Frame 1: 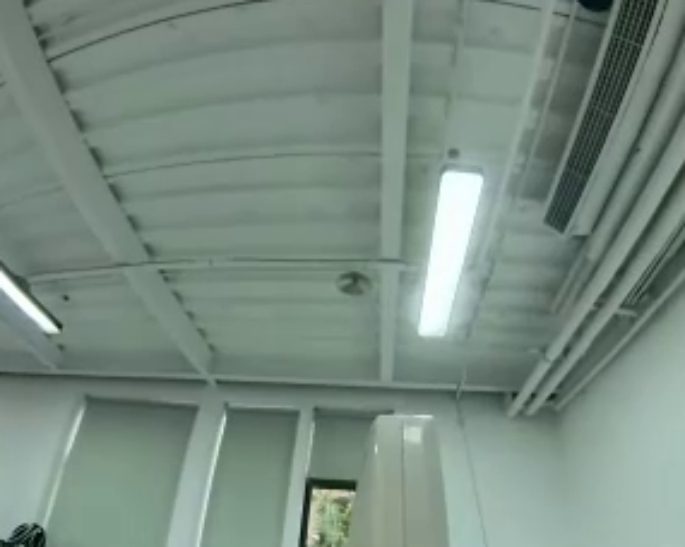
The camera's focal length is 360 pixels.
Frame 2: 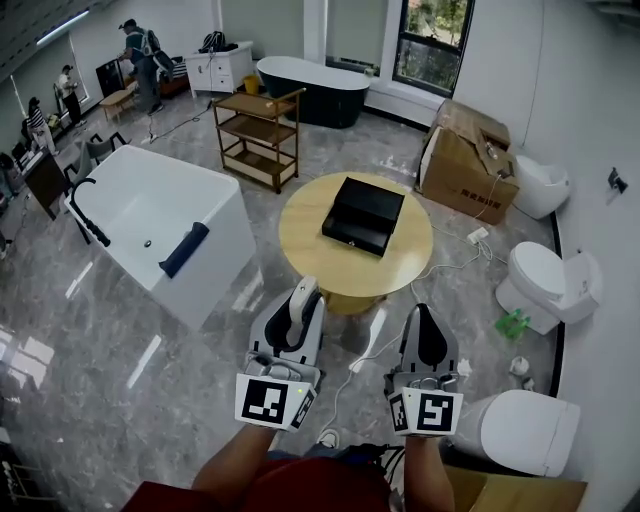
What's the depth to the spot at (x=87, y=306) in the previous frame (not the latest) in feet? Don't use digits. Eleven feet.
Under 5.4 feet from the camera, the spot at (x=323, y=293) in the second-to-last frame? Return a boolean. False
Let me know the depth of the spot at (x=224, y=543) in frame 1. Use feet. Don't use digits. Nine feet.
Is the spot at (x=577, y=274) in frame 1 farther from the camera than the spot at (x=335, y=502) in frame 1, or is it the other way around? The spot at (x=335, y=502) in frame 1.
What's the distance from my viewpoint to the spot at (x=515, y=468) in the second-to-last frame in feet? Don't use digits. Nine feet.
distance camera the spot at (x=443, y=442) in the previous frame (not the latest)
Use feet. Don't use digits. Ten feet.
